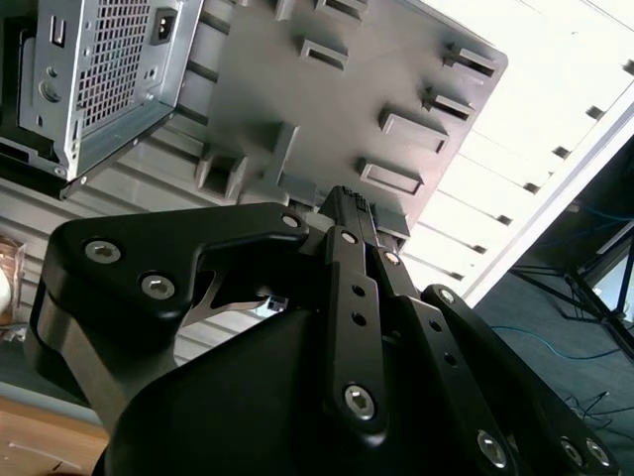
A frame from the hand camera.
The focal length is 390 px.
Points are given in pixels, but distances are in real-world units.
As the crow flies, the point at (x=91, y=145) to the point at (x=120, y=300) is 7.9 inches.
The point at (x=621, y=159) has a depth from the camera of 46.1 inches.
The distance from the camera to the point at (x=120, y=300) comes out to 2.7 inches.
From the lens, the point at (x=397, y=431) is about 2.8 inches away.
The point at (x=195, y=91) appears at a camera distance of 13.3 inches.
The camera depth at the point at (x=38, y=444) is 33.0 inches.
